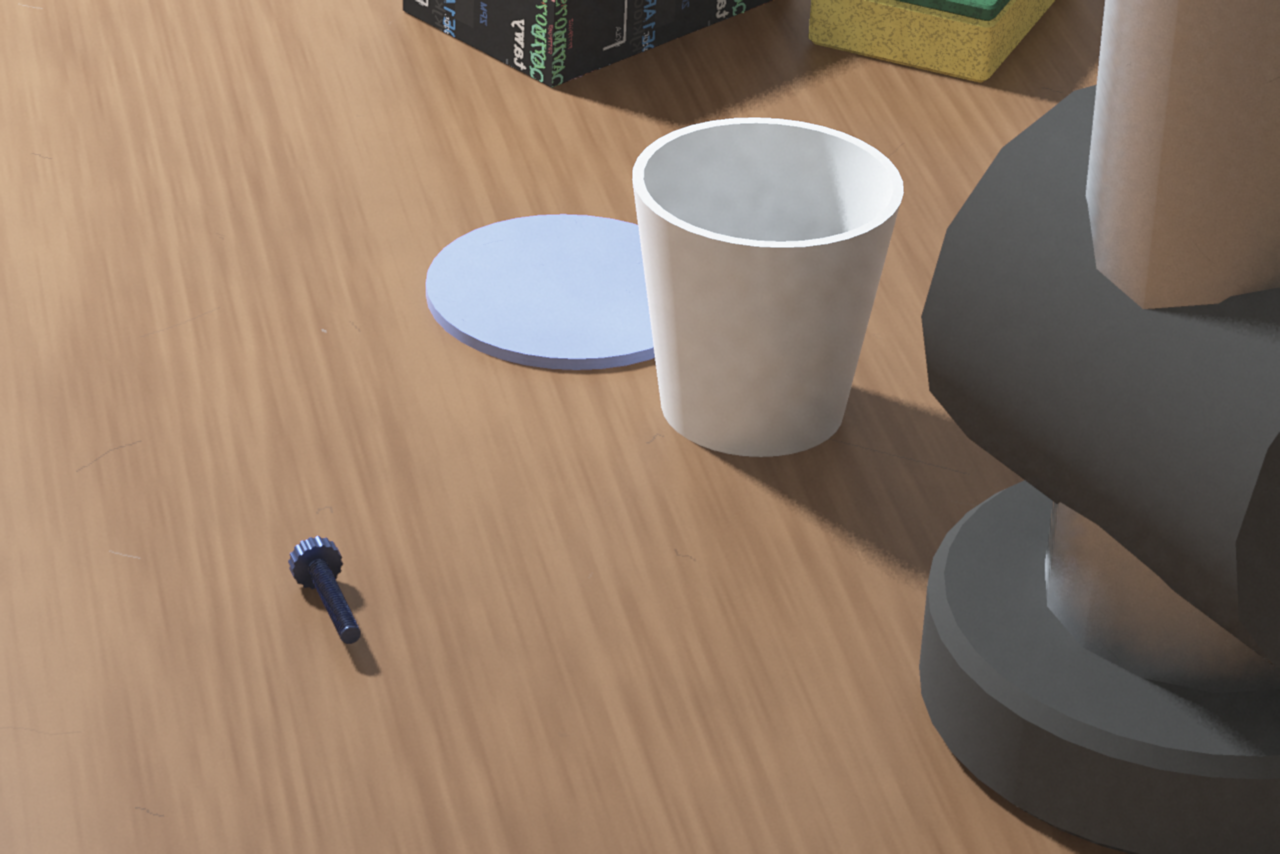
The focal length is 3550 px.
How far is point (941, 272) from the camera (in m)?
0.896
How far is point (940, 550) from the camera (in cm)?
94.5
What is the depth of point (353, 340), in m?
1.087
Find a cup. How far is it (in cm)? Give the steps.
Location: (761, 304)
Edge pixels: (698, 443), (784, 120)
Apparent size = sqrt((784 - 698)^2 + (443 - 120)^2) = 334 px
Real size ≈ 10.0 cm
Distance from the camera = focal length * real size / apparent size = 3550 * 10.0 / 334 = 106.3 cm
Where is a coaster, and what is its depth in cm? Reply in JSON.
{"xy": [546, 292], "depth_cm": 110.8}
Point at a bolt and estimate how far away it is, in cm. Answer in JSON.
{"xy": [322, 575], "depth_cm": 96.3}
